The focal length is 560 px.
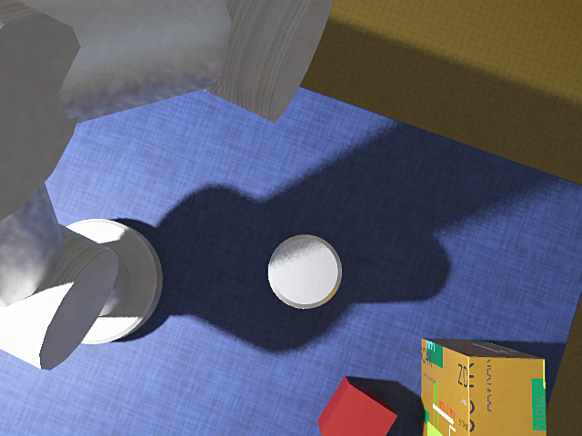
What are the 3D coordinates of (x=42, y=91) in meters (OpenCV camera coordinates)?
(-0.108, -0.055, 0.247)

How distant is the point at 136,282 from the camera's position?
0.585 m

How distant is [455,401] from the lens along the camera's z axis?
1.575 ft

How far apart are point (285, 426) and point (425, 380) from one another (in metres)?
0.155

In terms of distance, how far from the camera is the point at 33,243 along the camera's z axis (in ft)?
1.113

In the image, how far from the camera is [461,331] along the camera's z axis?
2.010ft

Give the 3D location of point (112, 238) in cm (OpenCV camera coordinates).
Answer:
(-18.7, 2.1, 59.1)

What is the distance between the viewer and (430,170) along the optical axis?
635 mm

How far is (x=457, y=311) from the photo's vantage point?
24.23 inches

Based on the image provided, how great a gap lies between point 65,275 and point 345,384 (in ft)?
1.024

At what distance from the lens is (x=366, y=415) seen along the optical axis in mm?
549

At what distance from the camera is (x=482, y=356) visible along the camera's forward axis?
0.452 m

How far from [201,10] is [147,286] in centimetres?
34.7

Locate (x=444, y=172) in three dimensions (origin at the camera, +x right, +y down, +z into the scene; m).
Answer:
(0.173, -0.052, 0.634)

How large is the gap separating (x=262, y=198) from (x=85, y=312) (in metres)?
0.250

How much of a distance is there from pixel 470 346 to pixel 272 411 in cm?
22.0

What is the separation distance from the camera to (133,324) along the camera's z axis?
0.581 metres

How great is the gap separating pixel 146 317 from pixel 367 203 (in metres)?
0.269
